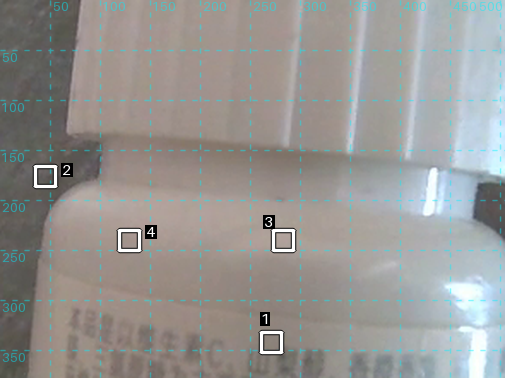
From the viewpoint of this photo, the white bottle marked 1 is 2 inches away.
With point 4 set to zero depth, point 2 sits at 11 inches.
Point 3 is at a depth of 2 inches.
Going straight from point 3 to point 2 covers 12 inches.
